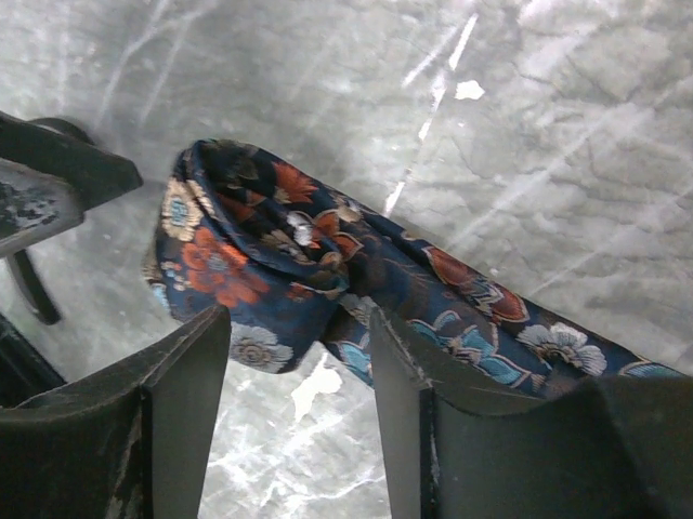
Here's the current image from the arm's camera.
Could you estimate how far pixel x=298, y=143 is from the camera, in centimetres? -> Roughly 19.0 cm.
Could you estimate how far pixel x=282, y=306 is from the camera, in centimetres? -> Roughly 15.6 cm.
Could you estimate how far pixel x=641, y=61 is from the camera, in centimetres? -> Roughly 13.4 cm.
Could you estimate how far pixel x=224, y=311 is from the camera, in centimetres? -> Roughly 13.8 cm.
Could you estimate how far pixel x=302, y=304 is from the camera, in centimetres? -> Roughly 15.5 cm.
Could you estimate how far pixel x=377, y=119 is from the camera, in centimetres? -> Roughly 17.3 cm.
